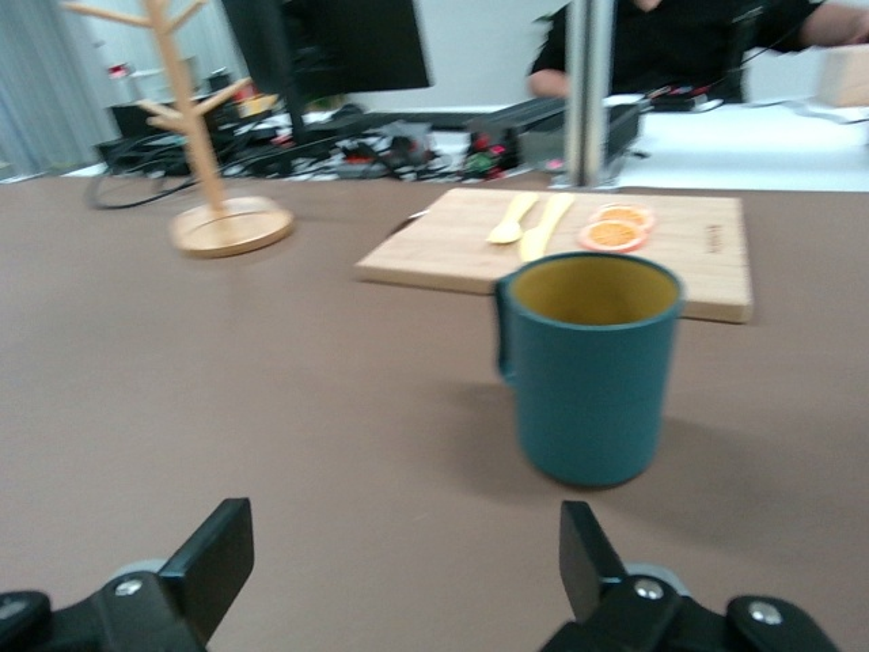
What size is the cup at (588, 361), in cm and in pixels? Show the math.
Physical size ≈ 12.1 cm
Edge pixels: (588, 253), (588, 484)
Size in pixels = 484 − 253 = 231 px
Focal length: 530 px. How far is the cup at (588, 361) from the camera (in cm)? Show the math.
Distance = focal length × physical size ÷ size in pixels = 530 × 12.1 ÷ 231 = 27.8 cm
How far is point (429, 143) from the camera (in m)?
0.92
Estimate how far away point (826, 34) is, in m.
1.16
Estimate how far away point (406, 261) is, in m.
0.50
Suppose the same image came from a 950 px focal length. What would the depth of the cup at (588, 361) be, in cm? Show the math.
Distance = focal length × physical size ÷ size in pixels = 950 × 12.1 ÷ 231 = 49.8 cm
